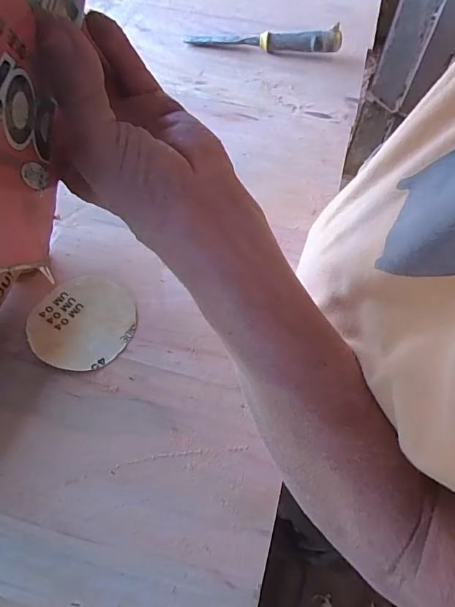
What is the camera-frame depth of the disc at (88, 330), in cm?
43.1
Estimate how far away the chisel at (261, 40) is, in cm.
66.1
